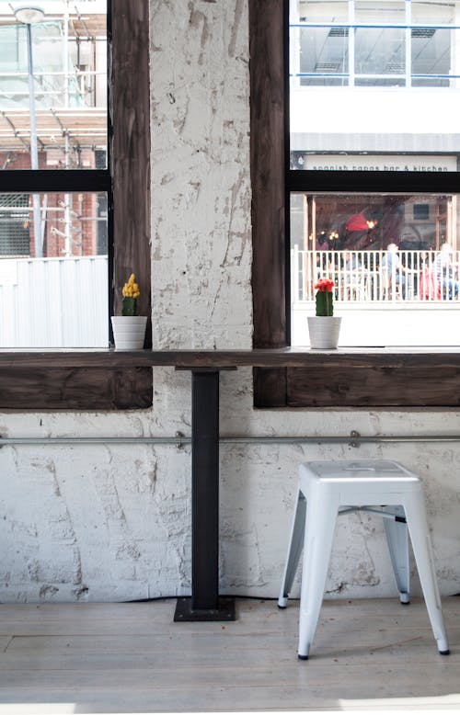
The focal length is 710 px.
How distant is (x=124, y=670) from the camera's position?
222 cm

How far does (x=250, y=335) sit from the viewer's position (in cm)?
280

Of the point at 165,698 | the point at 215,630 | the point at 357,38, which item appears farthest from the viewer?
the point at 357,38

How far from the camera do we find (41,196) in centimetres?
292

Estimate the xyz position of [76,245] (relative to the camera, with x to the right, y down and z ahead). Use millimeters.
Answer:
(-629, -459, 2924)

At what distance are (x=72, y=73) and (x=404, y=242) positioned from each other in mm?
1532

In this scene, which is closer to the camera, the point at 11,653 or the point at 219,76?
the point at 11,653

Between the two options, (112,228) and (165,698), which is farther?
(112,228)

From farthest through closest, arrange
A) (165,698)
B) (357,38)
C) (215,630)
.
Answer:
(357,38), (215,630), (165,698)

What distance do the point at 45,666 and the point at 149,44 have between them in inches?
89.0

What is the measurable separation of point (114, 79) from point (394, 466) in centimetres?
184

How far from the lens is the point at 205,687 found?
212 cm

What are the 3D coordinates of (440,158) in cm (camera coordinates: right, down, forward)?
(87, -83, 296)

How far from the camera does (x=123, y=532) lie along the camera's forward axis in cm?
280

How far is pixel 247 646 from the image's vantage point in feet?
7.84

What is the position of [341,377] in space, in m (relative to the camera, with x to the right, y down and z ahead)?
(0.45, 0.08, 2.89)

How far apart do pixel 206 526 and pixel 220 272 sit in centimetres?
97

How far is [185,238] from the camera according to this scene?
2766 millimetres

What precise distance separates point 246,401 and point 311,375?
0.29m

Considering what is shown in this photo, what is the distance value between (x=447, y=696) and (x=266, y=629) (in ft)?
2.22

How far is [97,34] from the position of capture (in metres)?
2.89

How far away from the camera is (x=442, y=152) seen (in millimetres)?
2961

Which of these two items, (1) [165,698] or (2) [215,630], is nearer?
(1) [165,698]
